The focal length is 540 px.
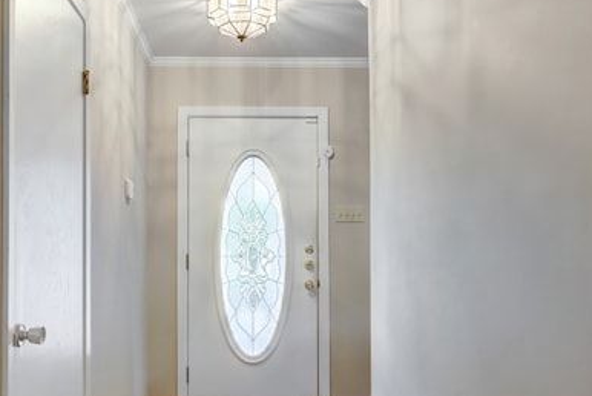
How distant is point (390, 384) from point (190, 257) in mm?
1734

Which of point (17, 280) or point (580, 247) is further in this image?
point (17, 280)

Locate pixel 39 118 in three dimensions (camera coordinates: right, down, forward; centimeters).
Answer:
(-75, -23, 155)

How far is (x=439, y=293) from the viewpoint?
1.81 meters

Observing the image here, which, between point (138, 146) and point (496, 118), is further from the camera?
point (138, 146)

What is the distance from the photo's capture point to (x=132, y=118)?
10.1ft

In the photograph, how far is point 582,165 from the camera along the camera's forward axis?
3.58ft

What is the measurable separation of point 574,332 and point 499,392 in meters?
0.38

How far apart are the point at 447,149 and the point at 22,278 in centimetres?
132

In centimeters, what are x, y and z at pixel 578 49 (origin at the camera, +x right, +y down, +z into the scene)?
(54, -28, 111)

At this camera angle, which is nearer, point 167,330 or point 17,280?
point 17,280

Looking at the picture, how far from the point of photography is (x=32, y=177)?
1.50 m

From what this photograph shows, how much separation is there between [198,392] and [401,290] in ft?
6.34

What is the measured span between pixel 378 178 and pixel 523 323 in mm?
1403

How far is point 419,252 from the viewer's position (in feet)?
6.61

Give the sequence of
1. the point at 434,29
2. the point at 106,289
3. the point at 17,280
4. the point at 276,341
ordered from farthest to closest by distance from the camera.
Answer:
the point at 276,341, the point at 106,289, the point at 434,29, the point at 17,280

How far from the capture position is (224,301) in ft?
11.8

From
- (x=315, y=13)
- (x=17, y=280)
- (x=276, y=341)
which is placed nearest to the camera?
(x=17, y=280)

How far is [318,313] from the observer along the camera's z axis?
365 cm

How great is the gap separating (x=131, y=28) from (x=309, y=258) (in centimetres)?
181

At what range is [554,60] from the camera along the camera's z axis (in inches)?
47.0

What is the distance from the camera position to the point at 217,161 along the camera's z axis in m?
3.68

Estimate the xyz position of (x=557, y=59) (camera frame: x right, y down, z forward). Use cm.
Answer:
(53, -28, 118)
